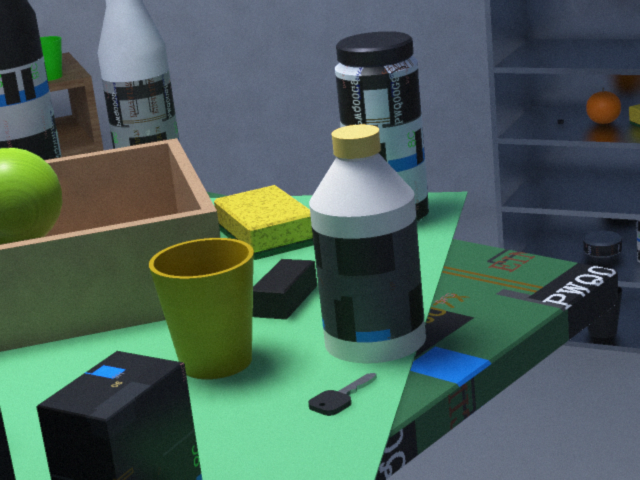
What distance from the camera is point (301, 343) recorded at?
0.895 m

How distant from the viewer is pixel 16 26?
1085 mm

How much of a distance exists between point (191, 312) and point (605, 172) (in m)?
2.313

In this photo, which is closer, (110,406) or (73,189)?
(110,406)

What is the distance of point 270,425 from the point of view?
31.22 inches

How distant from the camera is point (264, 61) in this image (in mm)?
3396

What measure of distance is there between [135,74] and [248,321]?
37.3 centimetres

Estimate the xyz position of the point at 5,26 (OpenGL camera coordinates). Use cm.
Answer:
(-25.6, 17.4, -107.9)

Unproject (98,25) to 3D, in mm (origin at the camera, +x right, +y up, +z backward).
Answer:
(-538, 521, -3224)

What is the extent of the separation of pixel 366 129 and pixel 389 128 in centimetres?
20.2

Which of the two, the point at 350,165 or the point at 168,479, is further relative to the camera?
the point at 350,165

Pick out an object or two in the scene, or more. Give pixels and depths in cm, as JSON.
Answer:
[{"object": "sponge", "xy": [265, 221], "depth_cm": 104.6}, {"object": "cup", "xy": [207, 304], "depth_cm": 83.1}]

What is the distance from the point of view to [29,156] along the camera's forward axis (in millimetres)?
966

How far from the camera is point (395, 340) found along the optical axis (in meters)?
0.853

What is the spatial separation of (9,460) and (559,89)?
8.041 feet

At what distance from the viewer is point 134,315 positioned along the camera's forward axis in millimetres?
947

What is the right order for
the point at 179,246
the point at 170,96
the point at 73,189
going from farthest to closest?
the point at 170,96 > the point at 73,189 > the point at 179,246

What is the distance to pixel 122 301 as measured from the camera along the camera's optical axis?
942mm
